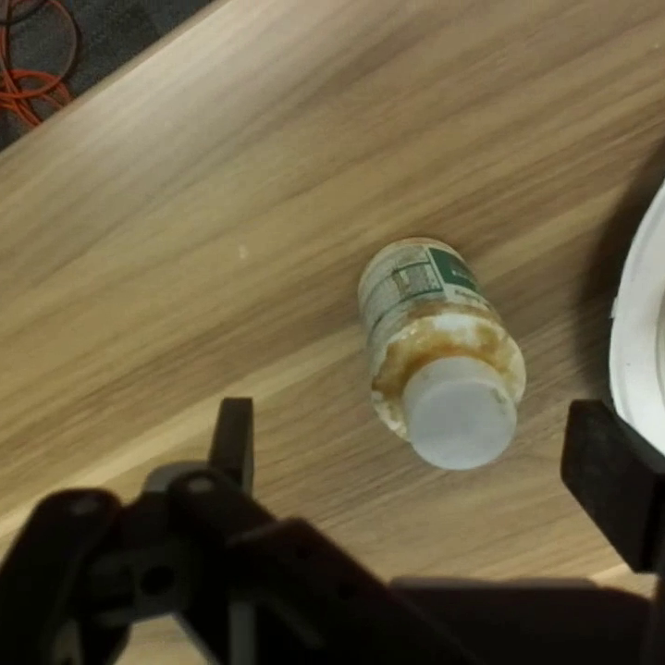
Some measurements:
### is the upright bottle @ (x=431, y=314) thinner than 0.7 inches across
No

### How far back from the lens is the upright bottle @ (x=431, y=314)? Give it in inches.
7.0 inches

